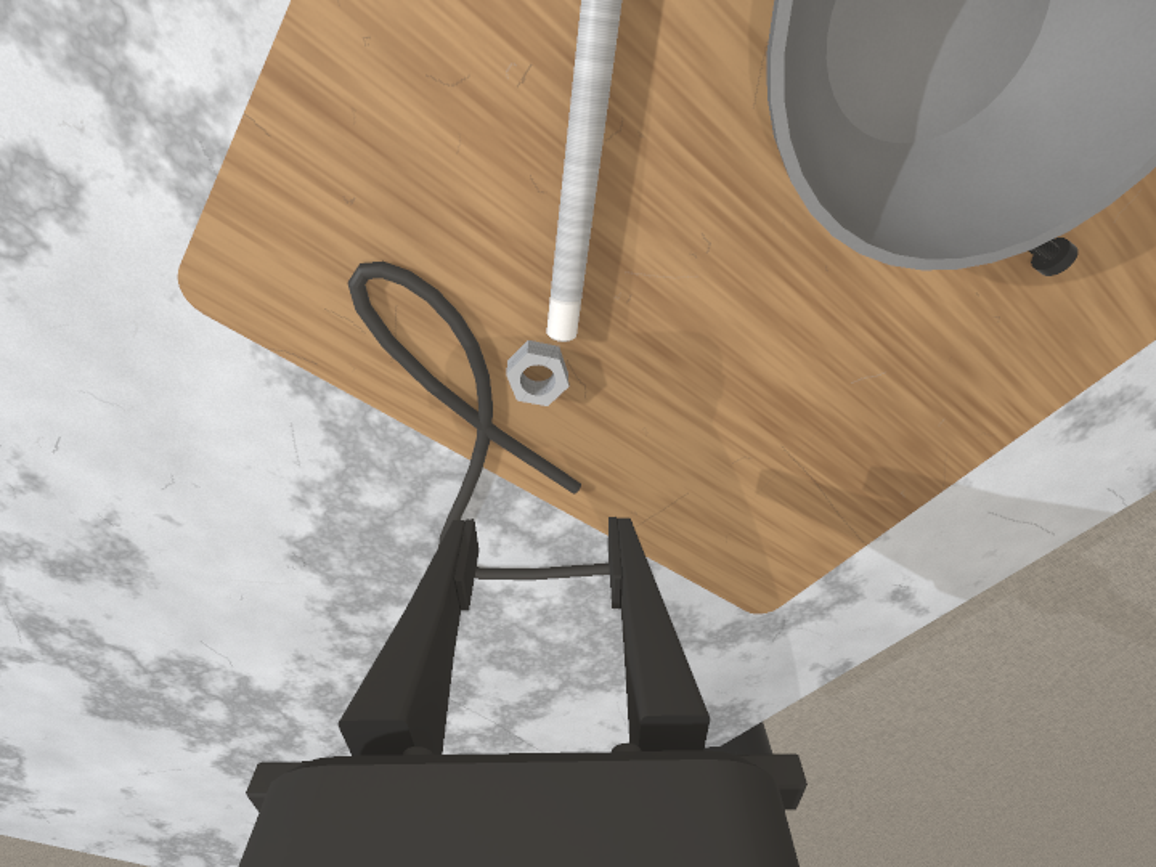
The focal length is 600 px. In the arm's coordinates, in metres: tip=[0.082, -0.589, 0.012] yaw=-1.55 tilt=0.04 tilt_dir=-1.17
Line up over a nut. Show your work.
Nut: pixel (537, 387)
Where the gripper would land: (543, 405)
Offset right in the picture: about -0.002 m
Offset up in the picture: about 0.004 m
Picture right, in the arm's axes = (cos(yaw), sin(yaw)) = (cos(-1.55), sin(-1.55)) = (0.021, -1.000)
Picture up, in the arm's axes = (-sin(yaw), cos(yaw)) = (1.000, 0.021)
Move = offset right * picture right + offset up * picture up = -0.002 * (0.021, -1.000) + 0.004 * (1.000, 0.021) = (0.004, 0.002) m
Goal = tip + move = (0.082, -0.589) + (0.004, 0.002) = (0.086, -0.587) m
Distance to move = sqrt(0.004^2 + 0.002^2) = 0.004 m
Lined up to begin with (within 0.02 m)? 0.004 < 0.02, so yes
